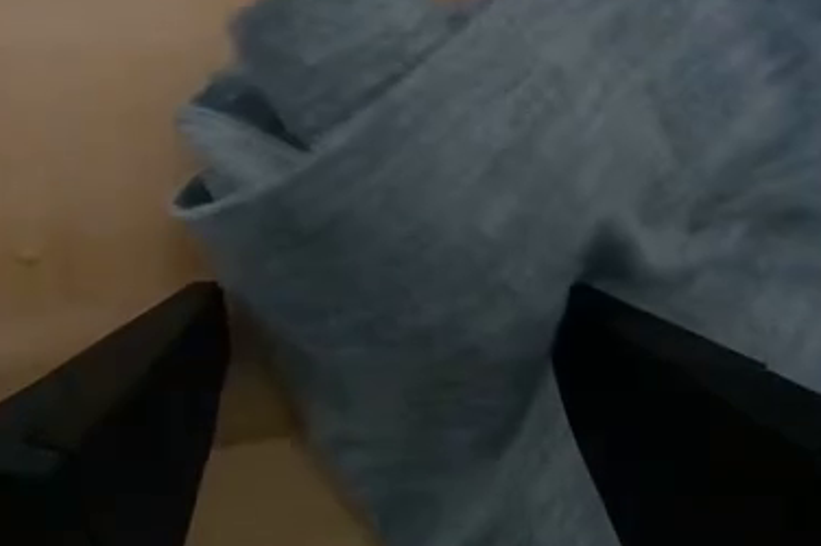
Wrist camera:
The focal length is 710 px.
How big is the gap between the gripper tips and the grey cloth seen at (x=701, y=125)?
The distance separating the grey cloth from the fingertips is 2.6 inches.
